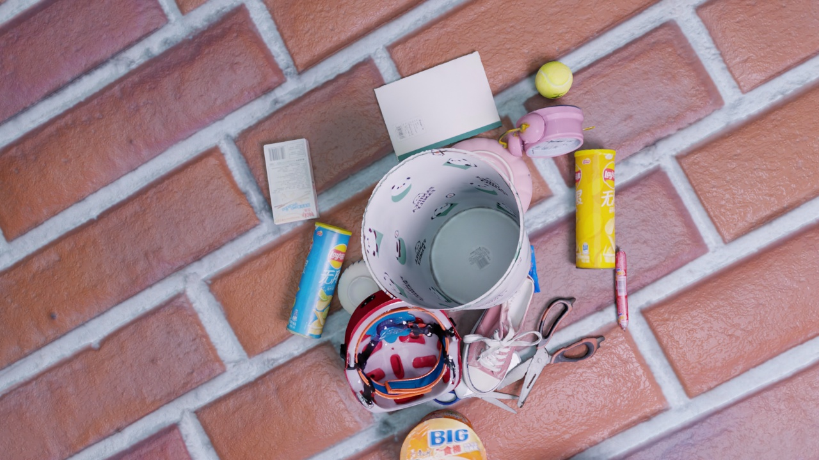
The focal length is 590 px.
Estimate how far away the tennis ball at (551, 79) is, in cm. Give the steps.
Edges: (534, 79), (572, 79)
Physical span across the line of sight ≈ 6.9 cm
Apparent span = 572 − 534 = 38 px
Depth = focal length × physical span / apparent span = 590 × 6.9 / 38 = 107.1 cm
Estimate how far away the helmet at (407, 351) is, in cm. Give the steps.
Edges: (382, 291), (382, 412)
Physical span across the line of sight ≈ 21.5 cm
Apparent span = 412 − 291 = 121 px
Depth = focal length × physical span / apparent span = 590 × 21.5 / 121 = 104.8 cm
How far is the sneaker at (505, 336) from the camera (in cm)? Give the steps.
Edges: (529, 277), (476, 392)
Physical span across the line of sight ≈ 22.1 cm
Apparent span = √((529 − 476)² + (392 − 277)²) = 127 px
Depth = focal length × physical span / apparent span = 590 × 22.1 / 127 = 102.7 cm
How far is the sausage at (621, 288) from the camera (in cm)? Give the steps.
Edges: (620, 248), (623, 329)
Physical span across the line of sight ≈ 14.9 cm
Apparent span = √((623 − 620)² + (329 − 248)²) = 81 px
Depth = focal length × physical span / apparent span = 590 × 14.9 / 81 = 108.5 cm
